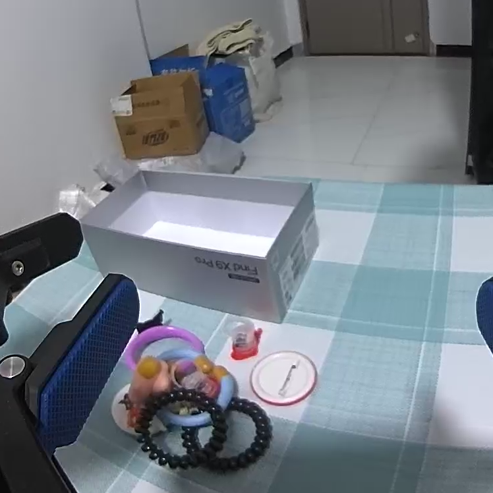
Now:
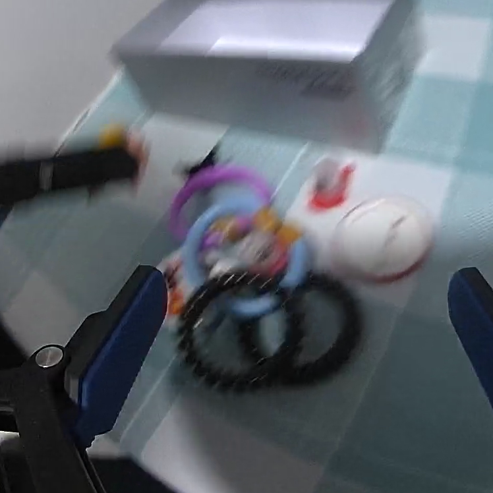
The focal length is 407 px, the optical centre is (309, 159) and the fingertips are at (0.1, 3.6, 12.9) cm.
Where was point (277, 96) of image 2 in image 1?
[205, 275]
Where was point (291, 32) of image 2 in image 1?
[217, 226]
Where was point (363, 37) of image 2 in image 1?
[272, 238]
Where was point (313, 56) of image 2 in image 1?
[234, 251]
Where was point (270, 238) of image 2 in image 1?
[204, 375]
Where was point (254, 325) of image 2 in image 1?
[194, 433]
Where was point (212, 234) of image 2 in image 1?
[161, 372]
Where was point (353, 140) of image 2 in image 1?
[262, 312]
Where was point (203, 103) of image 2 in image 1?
[148, 275]
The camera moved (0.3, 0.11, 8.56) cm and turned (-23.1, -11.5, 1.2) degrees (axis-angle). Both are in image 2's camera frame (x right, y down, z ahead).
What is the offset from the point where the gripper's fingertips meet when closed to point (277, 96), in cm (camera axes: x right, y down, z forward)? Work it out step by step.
In image 1: (205, 275)
Lens distortion: too large to triangulate
Depth ≈ 20.5 cm
Right of the camera = (x − centre x) × depth / focal length = (277 − 309) × 20.5 / 407 = -1.6 cm
Down from the camera = (y − centre y) × depth / focal length = (96 − 159) × 20.5 / 407 = -3.2 cm
From the fingertips = (right, down, depth) − fingertips = (-1.6, -3.2, 20.5) − (0.1, 3.6, 12.9) = (-1.7, -6.8, 7.6) cm
Between the fingers? no
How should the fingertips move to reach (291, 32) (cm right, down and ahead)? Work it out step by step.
In image 1: (217, 226)
Lens distortion: too large to triangulate
Depth ≈ 28.9 cm
Right of the camera ≈ -1.3 cm
Down from the camera ≈ -9.4 cm
From the fingertips = (right, down, depth) − fingertips = (-1.3, -9.4, 28.9) − (0.1, 3.6, 12.9) = (-1.4, -13.0, 16.0) cm
Between the fingers? no
